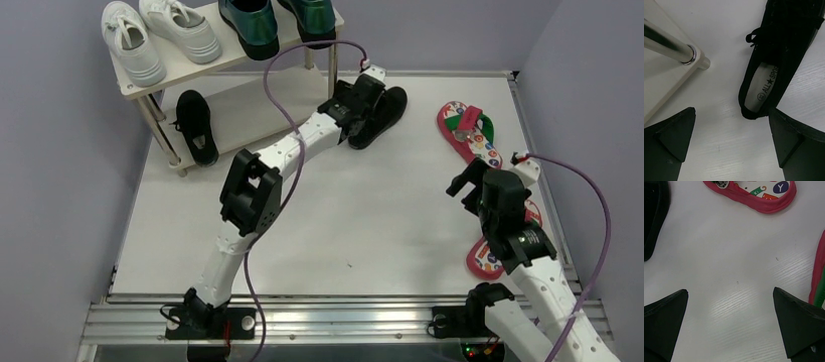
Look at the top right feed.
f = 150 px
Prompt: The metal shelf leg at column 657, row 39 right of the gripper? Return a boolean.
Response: False

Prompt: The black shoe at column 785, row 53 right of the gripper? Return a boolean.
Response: True

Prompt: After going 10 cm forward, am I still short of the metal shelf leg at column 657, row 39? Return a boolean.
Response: False

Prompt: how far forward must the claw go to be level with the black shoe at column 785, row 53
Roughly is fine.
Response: About 3 in along the axis.

